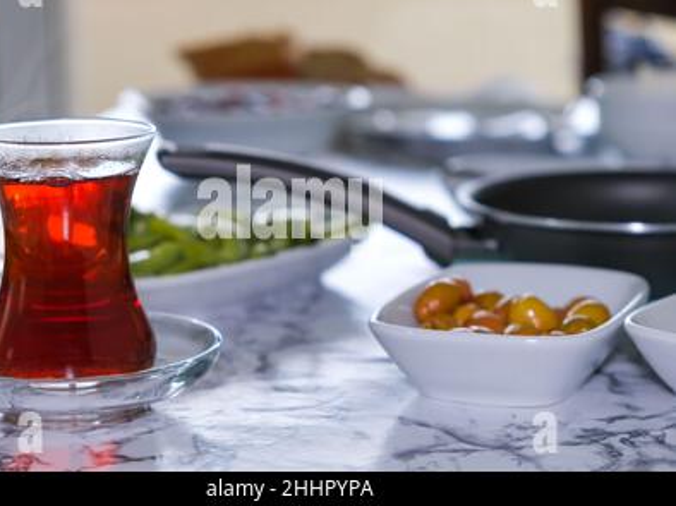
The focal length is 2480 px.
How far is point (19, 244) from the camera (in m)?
0.94
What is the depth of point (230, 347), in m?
1.04
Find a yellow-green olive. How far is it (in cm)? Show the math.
Location: (591, 311)
Endpoints: (570, 309), (609, 313)
Apparent span = √((609 - 570)² + (313 - 309)²) = 39 px
Actual span ≈ 1.6 cm
Depth = focal length · actual span / apparent span = 2480 · 1.6 / 39 = 101.7 cm
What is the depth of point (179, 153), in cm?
106.9
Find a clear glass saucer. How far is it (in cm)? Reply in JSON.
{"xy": [76, 395], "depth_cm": 90.0}
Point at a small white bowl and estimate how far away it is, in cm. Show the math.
Location: (498, 352)
Endpoints: (395, 359), (645, 297)
Apparent span = √((645 - 395)² + (359 - 297)²) = 258 px
Actual span ≈ 9.8 cm
Depth = focal length · actual span / apparent span = 2480 · 9.8 / 258 = 94.2 cm
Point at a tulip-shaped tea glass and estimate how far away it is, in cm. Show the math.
Location: (66, 249)
Endpoints: (62, 122), (66, 376)
Apparent span = √((66 - 62)² + (376 - 122)²) = 254 px
Actual span ≈ 9.5 cm
Depth = focal length · actual span / apparent span = 2480 · 9.5 / 254 = 92.8 cm
